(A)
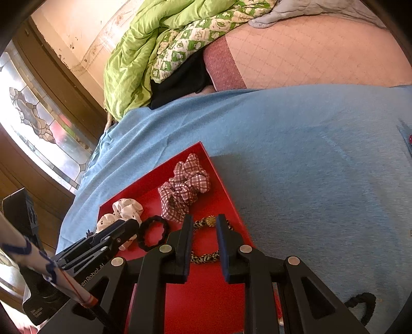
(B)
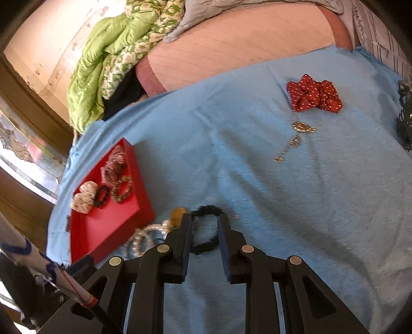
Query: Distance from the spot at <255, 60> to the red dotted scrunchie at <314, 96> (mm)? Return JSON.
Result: {"result_mm": 306}
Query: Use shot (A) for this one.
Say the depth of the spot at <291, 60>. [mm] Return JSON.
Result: {"result_mm": 256}
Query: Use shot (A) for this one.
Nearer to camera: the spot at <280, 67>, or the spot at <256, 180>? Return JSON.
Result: {"result": "spot at <256, 180>"}
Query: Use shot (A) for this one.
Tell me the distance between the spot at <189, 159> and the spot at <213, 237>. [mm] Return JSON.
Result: {"result_mm": 107}
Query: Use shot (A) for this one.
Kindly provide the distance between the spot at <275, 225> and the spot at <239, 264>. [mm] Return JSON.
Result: {"result_mm": 98}
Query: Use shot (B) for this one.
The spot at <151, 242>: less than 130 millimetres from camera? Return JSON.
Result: {"result": false}
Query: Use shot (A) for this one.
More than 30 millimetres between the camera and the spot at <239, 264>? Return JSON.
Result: {"result": true}
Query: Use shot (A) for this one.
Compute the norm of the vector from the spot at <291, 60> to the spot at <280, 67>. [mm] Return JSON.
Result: {"result_mm": 38}
